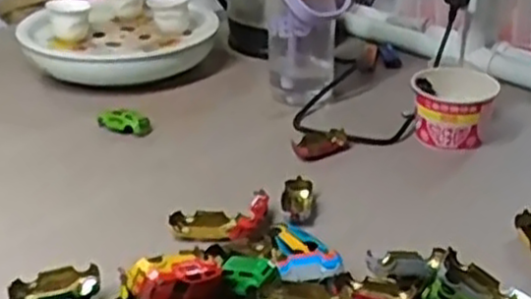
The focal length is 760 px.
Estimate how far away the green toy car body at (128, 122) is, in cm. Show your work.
Edge pixels: (97, 118), (152, 128)
Real size ≈ 6.3 cm
Size in the image = √((152 - 97)² + (128 - 118)²) = 56 px
Depth = focal length · real size / size in the image = 760 · 6.3 / 56 = 85.5 cm
